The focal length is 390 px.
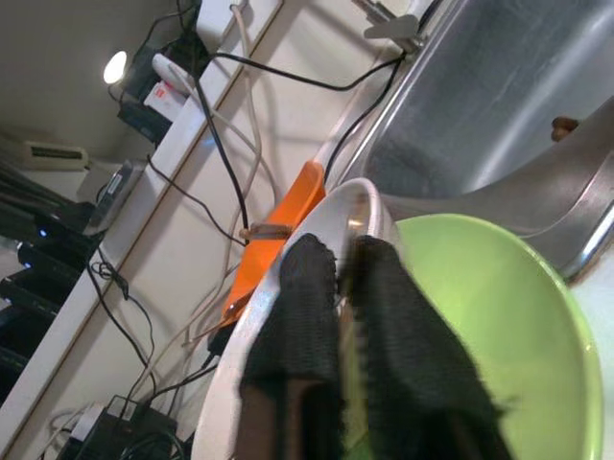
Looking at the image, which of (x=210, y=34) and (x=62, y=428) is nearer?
(x=210, y=34)

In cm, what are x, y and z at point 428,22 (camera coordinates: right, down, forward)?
(18.5, -33.0, 60.3)

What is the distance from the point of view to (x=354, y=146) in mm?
598

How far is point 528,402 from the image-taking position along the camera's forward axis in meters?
0.126

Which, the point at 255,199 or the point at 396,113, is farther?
the point at 255,199

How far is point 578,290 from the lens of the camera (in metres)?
0.140

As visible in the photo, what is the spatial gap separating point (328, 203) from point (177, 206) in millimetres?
412

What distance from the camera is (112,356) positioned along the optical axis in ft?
2.025

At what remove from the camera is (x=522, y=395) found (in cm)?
13.0

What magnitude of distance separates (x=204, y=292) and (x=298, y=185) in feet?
0.860

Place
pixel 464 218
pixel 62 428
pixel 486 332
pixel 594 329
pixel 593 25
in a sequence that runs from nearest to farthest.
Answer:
pixel 594 329 < pixel 486 332 < pixel 464 218 < pixel 593 25 < pixel 62 428

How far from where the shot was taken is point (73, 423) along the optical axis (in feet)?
2.050

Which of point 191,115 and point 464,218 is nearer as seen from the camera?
point 464,218

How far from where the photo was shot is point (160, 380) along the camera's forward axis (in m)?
0.627

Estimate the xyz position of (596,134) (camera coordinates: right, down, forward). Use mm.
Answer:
(126, -43, 170)

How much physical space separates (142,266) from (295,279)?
0.584 metres

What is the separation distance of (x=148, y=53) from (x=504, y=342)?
2.041 feet

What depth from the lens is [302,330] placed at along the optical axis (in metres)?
0.067

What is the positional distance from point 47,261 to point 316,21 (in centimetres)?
56.9

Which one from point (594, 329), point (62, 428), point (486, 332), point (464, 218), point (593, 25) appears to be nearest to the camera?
point (594, 329)

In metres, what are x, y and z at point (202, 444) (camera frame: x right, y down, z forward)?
(-0.060, 0.118, 0.216)

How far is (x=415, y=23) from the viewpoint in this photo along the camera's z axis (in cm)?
51.8

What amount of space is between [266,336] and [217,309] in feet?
1.891
